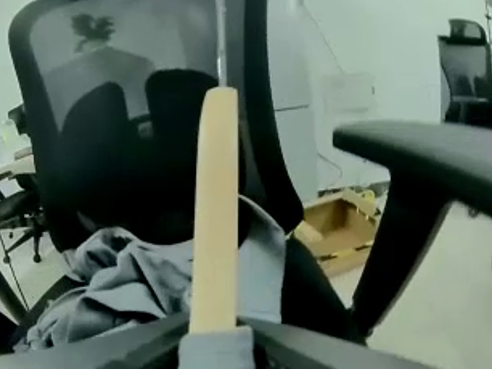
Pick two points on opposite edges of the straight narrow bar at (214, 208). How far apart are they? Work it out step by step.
Physical size ≈ 1.6 cm
Opposite edges: (195, 208), (239, 210)
Apparent size = √((239 − 195)² + (210 − 208)²) = 44 px
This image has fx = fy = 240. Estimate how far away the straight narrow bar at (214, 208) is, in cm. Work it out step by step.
Distance from the camera = focal length × physical size ÷ apparent size = 240 × 1.6 ÷ 44 = 8.7 cm
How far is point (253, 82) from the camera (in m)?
0.36
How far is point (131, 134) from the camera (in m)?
0.38
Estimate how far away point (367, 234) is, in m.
0.96
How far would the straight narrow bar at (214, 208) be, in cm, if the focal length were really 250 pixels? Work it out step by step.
Distance from the camera = focal length × physical size ÷ apparent size = 250 × 1.6 ÷ 44 = 9.1 cm
